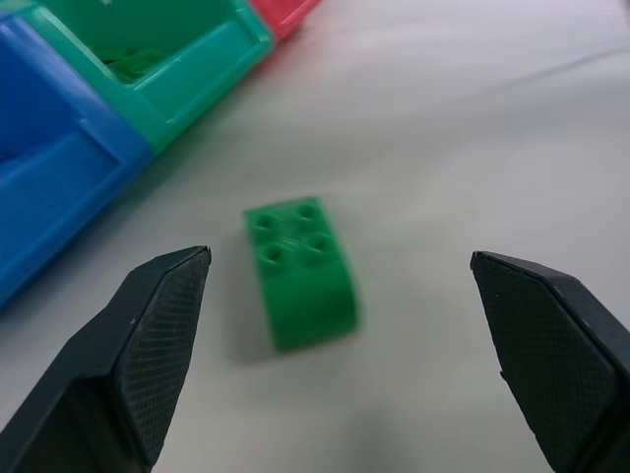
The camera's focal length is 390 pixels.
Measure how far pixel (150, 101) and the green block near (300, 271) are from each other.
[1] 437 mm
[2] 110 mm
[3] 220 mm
2
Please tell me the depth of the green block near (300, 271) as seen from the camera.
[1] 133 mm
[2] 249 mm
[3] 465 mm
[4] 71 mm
1
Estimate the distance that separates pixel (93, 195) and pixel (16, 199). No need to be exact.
24 mm
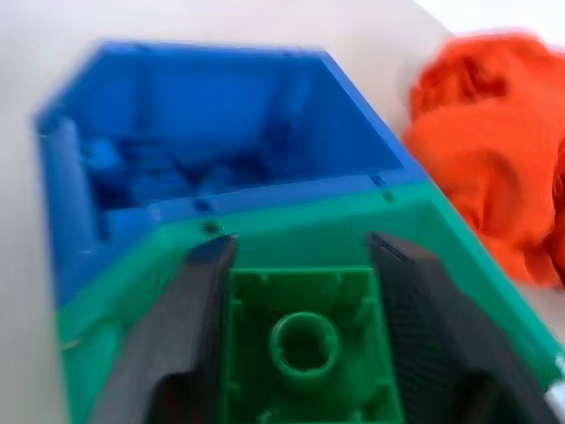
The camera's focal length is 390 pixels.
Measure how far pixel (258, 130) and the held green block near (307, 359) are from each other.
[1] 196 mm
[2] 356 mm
1
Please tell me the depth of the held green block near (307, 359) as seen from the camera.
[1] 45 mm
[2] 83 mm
2
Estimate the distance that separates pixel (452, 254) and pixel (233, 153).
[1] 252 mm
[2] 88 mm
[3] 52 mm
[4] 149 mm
4
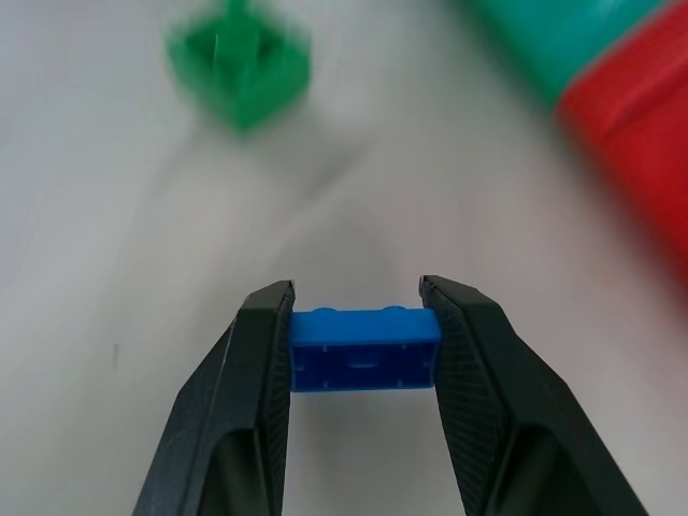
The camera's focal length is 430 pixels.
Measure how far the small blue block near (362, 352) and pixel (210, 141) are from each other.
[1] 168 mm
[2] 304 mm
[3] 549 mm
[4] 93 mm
4
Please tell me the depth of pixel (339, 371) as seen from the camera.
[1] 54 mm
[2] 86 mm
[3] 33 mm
2
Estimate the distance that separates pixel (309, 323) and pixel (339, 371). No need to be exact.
12 mm
